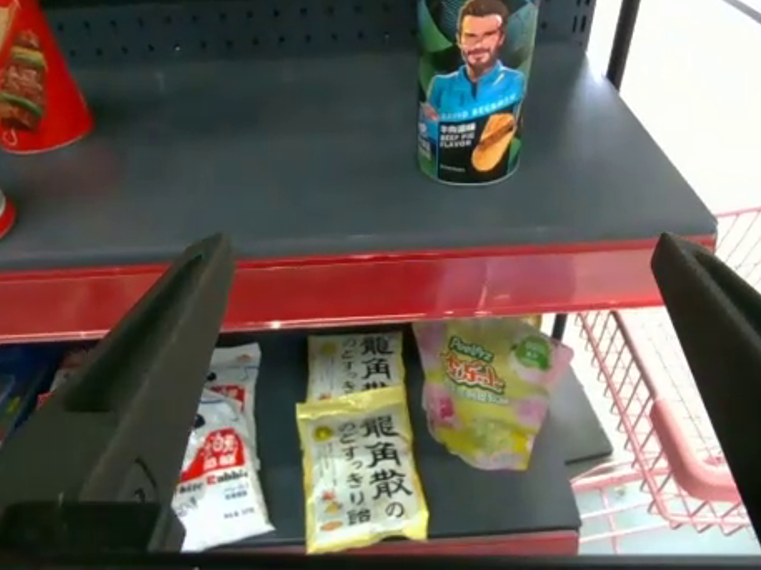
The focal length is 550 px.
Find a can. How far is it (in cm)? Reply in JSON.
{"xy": [477, 4], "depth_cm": 26.8}
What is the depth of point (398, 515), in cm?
57.7
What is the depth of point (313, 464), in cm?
61.2
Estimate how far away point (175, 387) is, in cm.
9.0
